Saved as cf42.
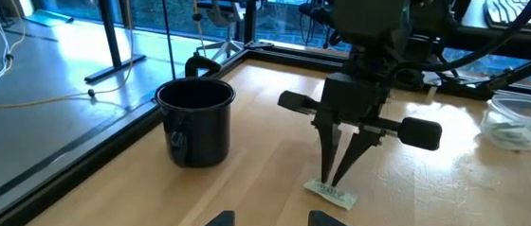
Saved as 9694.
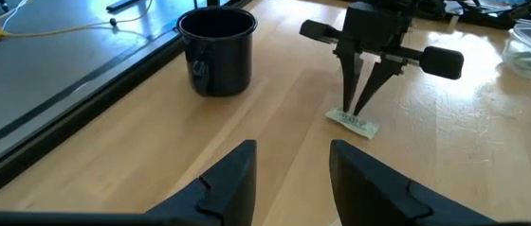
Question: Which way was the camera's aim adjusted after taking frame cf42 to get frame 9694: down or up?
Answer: down

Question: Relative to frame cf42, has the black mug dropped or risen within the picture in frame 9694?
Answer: risen

